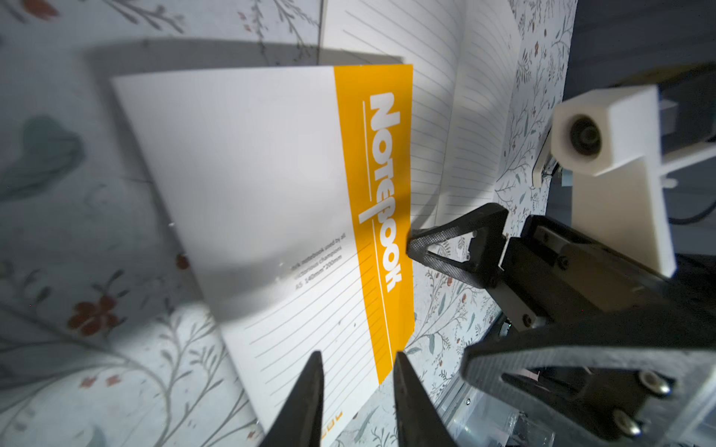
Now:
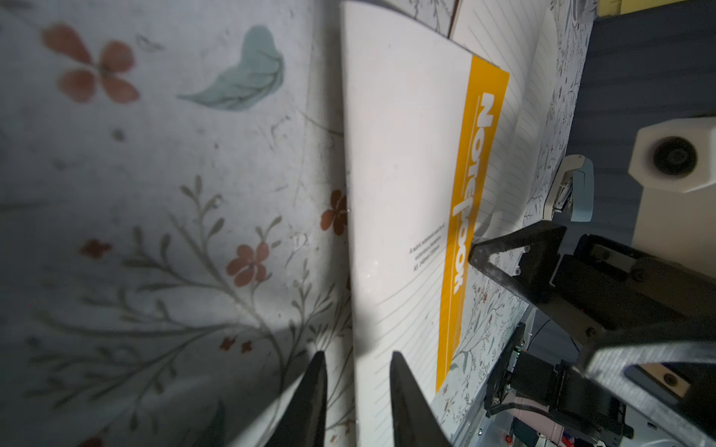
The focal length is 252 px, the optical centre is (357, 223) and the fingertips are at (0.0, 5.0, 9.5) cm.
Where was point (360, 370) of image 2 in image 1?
[246, 382]
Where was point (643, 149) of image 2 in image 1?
[558, 128]
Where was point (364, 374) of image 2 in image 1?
[252, 385]
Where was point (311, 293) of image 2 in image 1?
[182, 324]
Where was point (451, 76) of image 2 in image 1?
[306, 97]
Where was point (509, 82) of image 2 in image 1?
[416, 72]
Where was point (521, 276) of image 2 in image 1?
[470, 261]
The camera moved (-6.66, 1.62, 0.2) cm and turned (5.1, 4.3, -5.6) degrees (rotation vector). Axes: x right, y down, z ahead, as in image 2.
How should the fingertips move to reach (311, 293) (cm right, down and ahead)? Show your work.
Match in image 1: (182, 324)
Lens distortion: small
Corrected for the turn = (182, 324) rotated by (-5.1, -4.3, 5.6) degrees = (133, 338)
Parallax in x = 133 - 311 = -178 px
Pixels from centre = 133 - 357 = -224 px
Depth = (focal length × move right - pixels from centre × move ahead) / parallax = (252 × (-6.66) - (-224) × 0.2) / (-178) = (-1678.32 - (-44.8)) / (-178) = -1633.52 / (-178) = 9.2 cm
Right of the camera ≈ -1.7 cm
Down from the camera ≈ 2.4 cm
Offset = (right, down, depth) - fingertips = (-1.7, 2.4, 9.2) - (0.0, 5.0, 9.5) = (-1.7, -2.6, -0.3) cm
If I closed now, would that point be between the fingertips? no
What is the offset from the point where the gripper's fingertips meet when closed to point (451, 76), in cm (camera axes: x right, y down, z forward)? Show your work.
Match in image 1: (306, 97)
Lens distortion: small
Corrected for the turn = (306, 97) rotated by (-5.1, -4.3, 5.6) degrees = (300, 117)
Parallax in x = 300 - 451 = -151 px
Pixels from centre = 300 - 357 = -57 px
Depth = (focal length × move right - pixels from centre × move ahead) / parallax = (252 × (-6.66) - (-57) × 0.2) / (-151) = (-1678.32 - (-11.4)) / (-151) = -1666.92 / (-151) = 11.0 cm
Right of the camera ≈ 4.2 cm
Down from the camera ≈ -6.0 cm
Offset = (right, down, depth) - fingertips = (4.2, -6.0, 11.0) - (0.0, 5.0, 9.5) = (4.2, -11.0, 1.5) cm
If I closed now, would that point be between the fingertips? no
